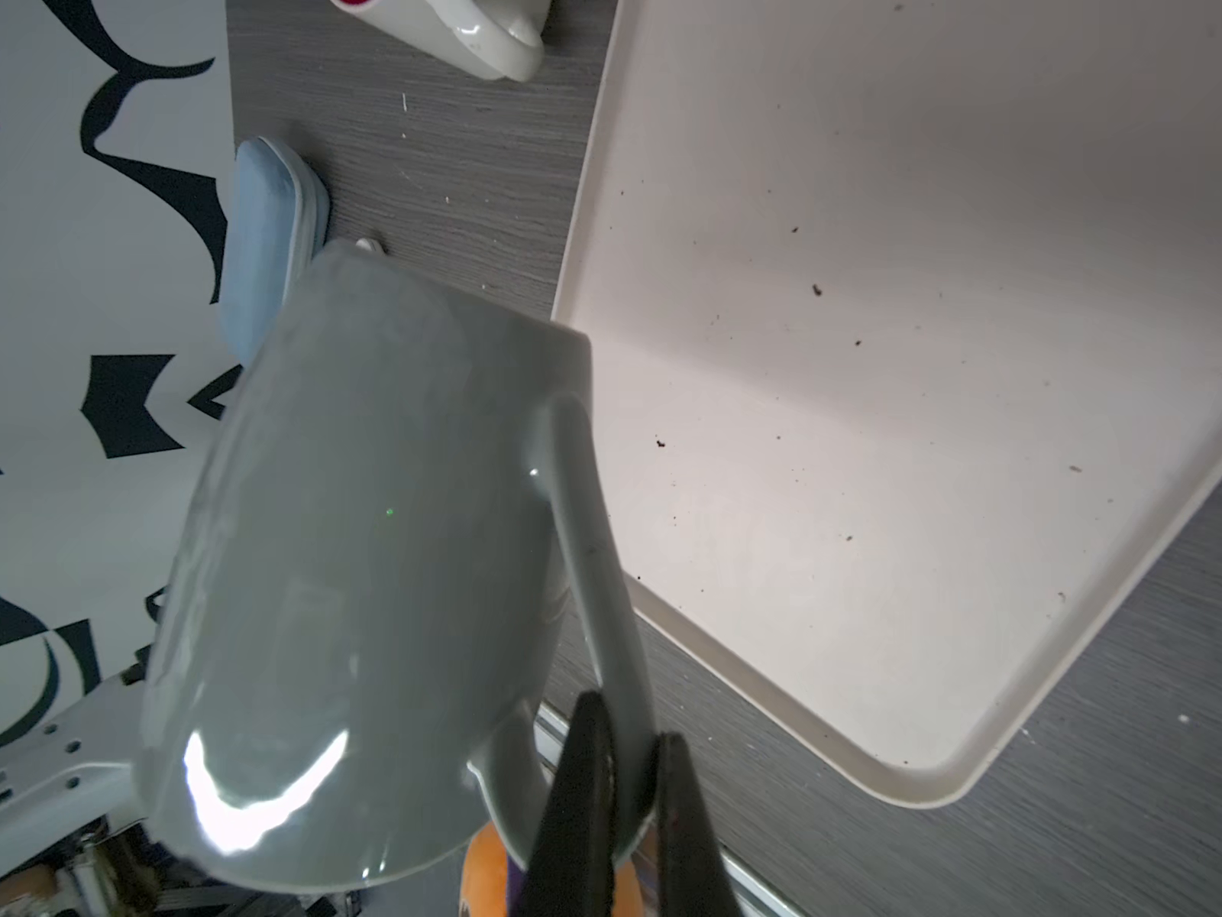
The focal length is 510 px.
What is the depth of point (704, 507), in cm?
26.6
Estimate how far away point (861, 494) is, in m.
0.224
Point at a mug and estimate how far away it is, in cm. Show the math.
Pixel: (399, 529)
Opposite edges: (168, 587), (610, 533)
Size in the image = √((610 − 168)² + (587 − 533)²) = 445 px
Physical size ≈ 7.8 cm
Depth = focal length × physical size ÷ size in the image = 510 × 7.8 ÷ 445 = 8.9 cm
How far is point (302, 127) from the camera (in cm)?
39.6
